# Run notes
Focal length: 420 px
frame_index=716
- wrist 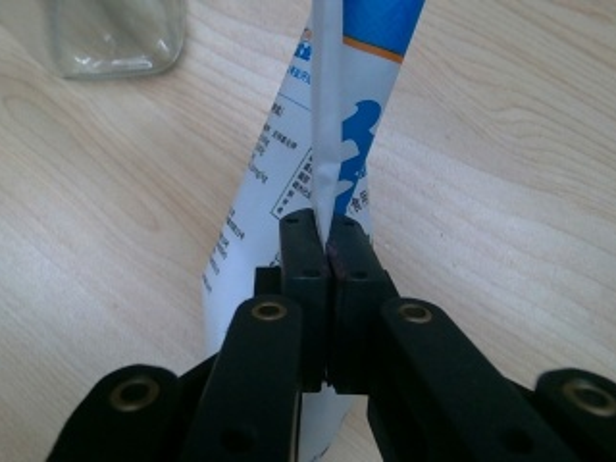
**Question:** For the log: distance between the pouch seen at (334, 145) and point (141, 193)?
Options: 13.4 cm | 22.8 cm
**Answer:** 13.4 cm

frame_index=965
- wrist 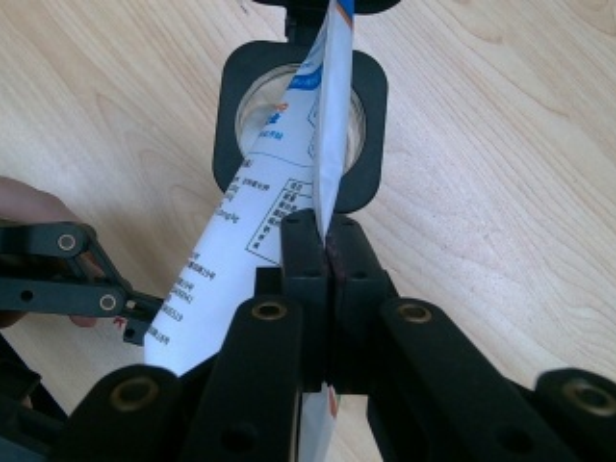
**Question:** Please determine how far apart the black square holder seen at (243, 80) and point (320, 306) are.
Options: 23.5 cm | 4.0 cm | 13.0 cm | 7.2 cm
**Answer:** 13.0 cm

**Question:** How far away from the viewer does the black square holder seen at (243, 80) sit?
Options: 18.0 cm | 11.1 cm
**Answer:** 18.0 cm

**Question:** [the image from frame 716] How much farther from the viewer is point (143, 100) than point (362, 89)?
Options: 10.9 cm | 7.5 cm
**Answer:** 10.9 cm

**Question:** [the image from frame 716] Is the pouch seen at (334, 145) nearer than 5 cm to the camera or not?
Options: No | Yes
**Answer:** No

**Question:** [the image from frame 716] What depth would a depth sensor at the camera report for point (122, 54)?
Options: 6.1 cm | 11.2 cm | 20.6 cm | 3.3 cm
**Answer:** 20.6 cm

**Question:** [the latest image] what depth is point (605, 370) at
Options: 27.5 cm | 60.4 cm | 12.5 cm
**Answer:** 27.5 cm

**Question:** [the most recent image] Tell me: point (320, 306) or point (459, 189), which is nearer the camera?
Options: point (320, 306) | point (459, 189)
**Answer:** point (320, 306)

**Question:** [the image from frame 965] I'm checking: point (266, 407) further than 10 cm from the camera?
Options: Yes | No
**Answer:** No

